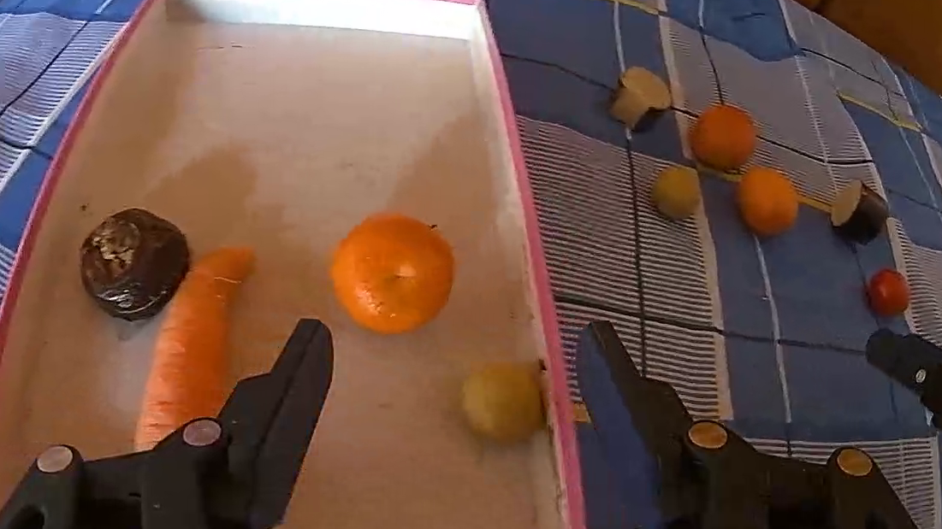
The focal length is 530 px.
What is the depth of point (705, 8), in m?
0.390
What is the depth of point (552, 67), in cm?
31.0
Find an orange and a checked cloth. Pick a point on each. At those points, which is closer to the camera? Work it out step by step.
Orange: pixel (393, 273), depth ≈ 16.6 cm
Checked cloth: pixel (669, 8), depth ≈ 38.1 cm
Depths: 16.6 < 38.1
Answer: orange
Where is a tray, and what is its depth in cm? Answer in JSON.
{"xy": [443, 130], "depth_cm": 25.2}
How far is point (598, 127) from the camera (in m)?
0.286
